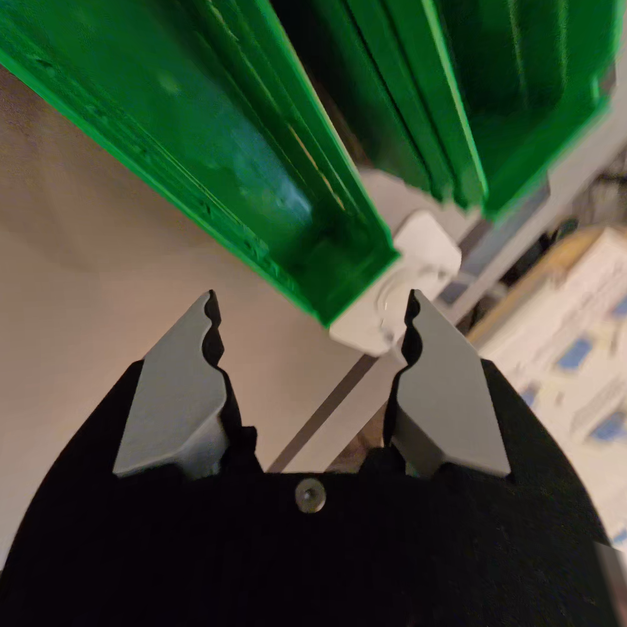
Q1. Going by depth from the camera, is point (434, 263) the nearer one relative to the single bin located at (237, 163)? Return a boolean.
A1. false

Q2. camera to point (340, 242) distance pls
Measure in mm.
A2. 293 mm

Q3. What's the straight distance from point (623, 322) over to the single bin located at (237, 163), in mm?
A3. 393 mm

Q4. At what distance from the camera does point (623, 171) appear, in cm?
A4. 186.2 cm

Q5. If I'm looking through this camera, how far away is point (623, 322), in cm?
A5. 25.1 cm

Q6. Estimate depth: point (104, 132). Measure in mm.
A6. 131 mm

